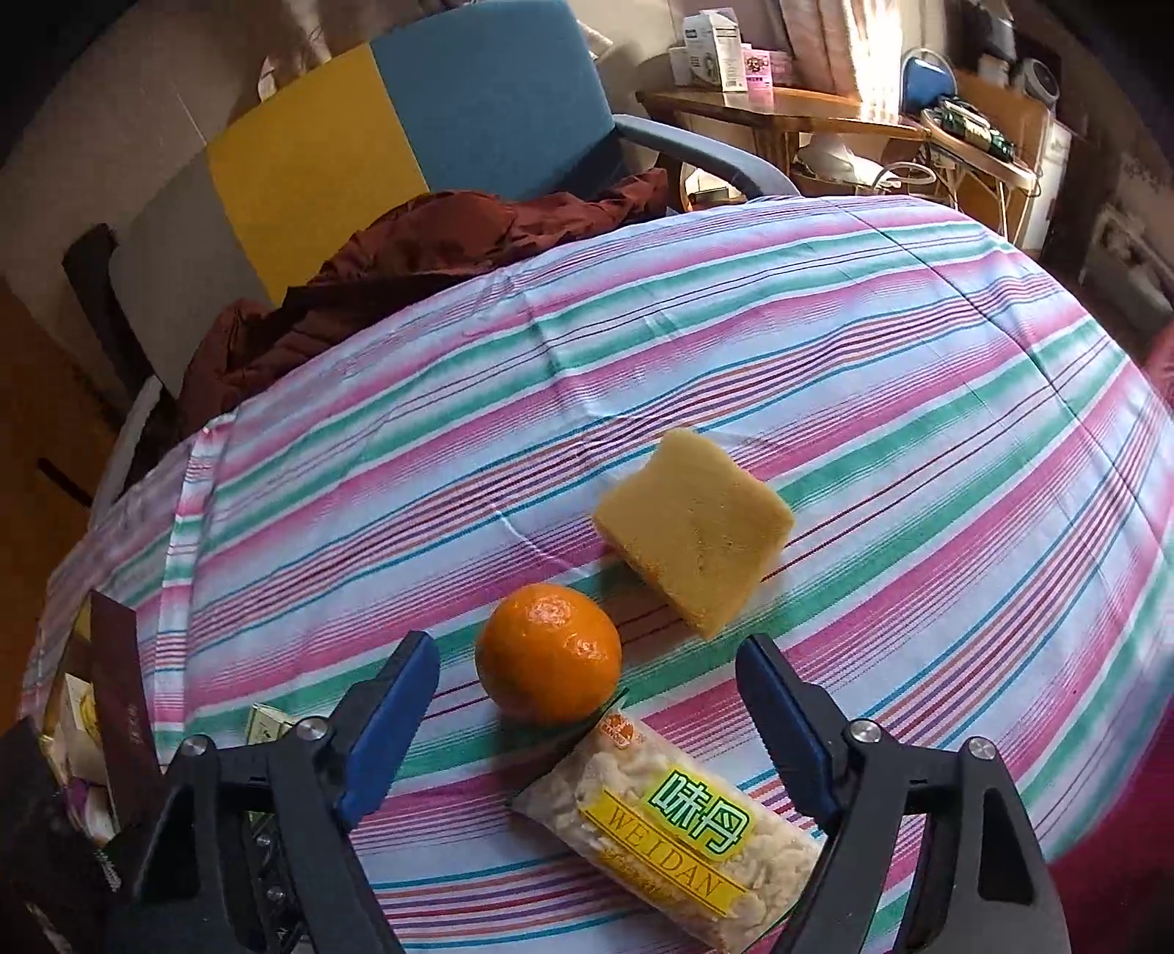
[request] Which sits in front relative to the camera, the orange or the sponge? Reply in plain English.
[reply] Comparing the orange and the sponge, the smaller distance from the camera belongs to the orange.
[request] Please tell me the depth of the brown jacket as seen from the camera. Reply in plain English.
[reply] The camera sees the brown jacket at a depth of 39.3 centimetres.
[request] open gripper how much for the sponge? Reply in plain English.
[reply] Width-wise, the sponge comes in at 6.1 centimetres.
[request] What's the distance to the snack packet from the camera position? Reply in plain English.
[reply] The depth at the snack packet is 11.6 centimetres.
